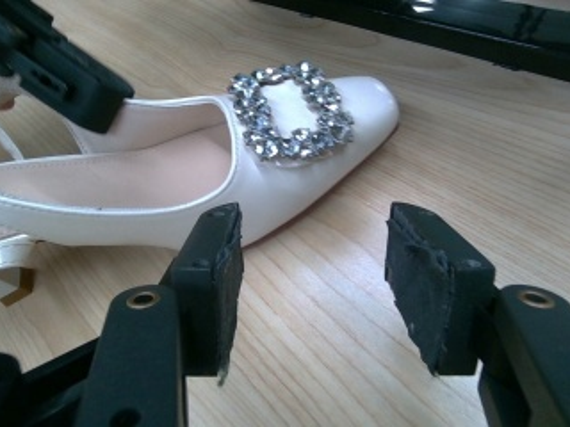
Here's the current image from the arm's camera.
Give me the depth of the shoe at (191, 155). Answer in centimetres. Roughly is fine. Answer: Around 18 cm.
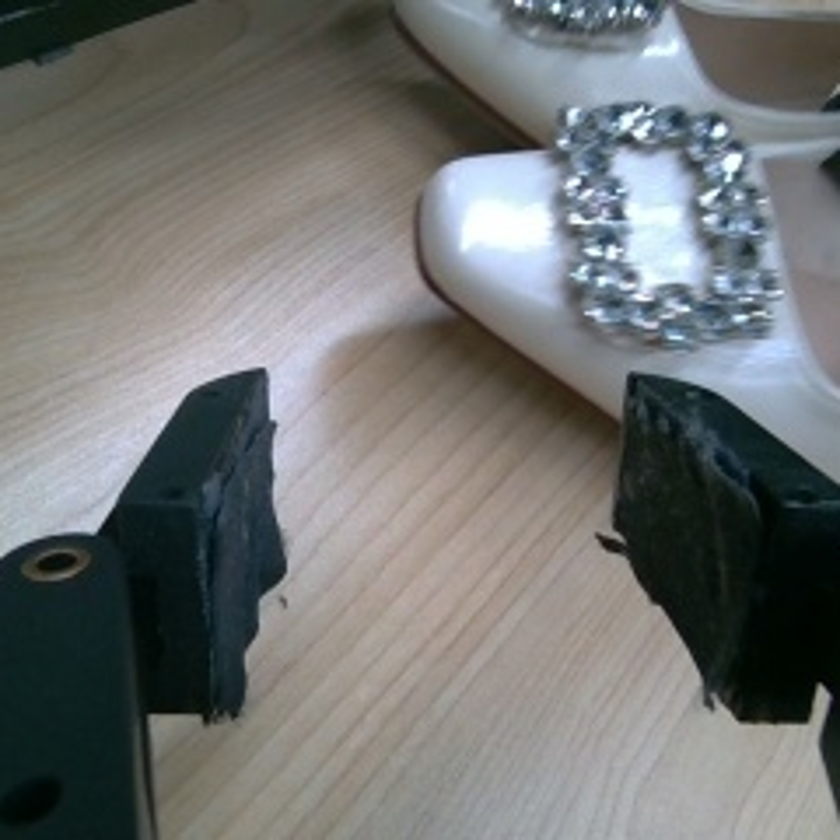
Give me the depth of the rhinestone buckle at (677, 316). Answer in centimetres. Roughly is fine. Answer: Around 14 cm.
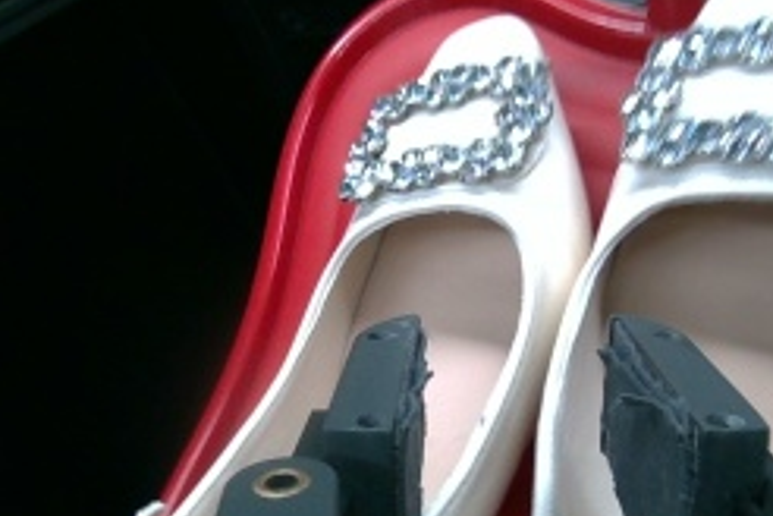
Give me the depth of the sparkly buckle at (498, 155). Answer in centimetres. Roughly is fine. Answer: Around 17 cm.
